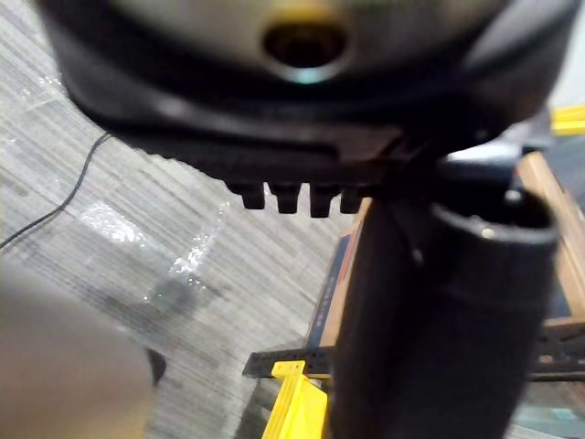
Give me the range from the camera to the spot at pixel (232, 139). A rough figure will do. 2 inches
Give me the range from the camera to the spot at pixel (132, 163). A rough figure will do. 26 inches
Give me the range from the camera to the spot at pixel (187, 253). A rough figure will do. 26 inches
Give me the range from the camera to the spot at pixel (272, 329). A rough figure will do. 28 inches
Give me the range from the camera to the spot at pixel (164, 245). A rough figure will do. 25 inches
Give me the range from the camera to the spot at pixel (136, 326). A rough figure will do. 21 inches
